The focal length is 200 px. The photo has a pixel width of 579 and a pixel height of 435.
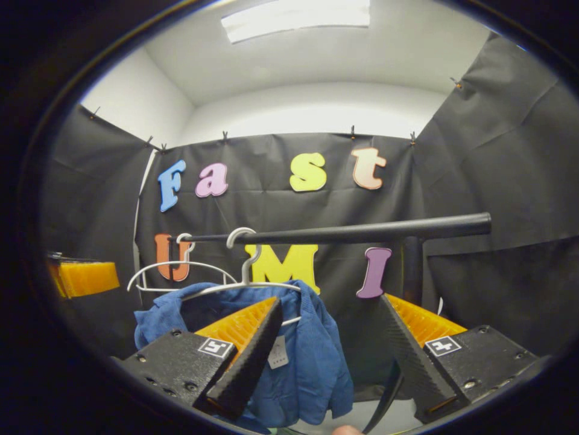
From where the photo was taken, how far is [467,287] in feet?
1.51

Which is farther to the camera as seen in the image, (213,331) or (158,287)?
(158,287)

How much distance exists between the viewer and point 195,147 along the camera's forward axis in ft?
3.42

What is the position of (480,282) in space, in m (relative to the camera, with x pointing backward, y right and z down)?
(-0.401, 0.635, 0.234)

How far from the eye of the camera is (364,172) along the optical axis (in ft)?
2.96

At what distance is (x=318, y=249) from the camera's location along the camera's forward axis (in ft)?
2.73

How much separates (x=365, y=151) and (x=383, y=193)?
0.28 meters

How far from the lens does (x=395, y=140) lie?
0.97 metres

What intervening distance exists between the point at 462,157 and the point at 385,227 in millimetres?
741

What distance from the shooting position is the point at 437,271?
66.9 cm

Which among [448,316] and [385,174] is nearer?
[448,316]

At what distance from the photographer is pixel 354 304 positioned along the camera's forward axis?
29.18 inches

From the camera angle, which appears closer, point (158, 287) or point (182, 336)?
point (182, 336)

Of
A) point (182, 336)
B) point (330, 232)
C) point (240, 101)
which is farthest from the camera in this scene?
point (240, 101)

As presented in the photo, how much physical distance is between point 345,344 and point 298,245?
570 mm

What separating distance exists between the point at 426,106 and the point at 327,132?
1249 millimetres

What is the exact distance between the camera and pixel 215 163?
102.4 centimetres

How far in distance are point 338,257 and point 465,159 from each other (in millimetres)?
709

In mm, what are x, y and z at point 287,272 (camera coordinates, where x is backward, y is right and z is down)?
(-830, -10, 264)

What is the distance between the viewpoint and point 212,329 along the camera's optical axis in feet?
0.30

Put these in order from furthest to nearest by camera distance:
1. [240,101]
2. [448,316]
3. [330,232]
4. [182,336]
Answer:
[240,101], [448,316], [330,232], [182,336]

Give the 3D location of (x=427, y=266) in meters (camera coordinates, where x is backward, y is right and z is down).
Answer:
(-0.735, 0.636, 0.245)

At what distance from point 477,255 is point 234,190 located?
1.10 m
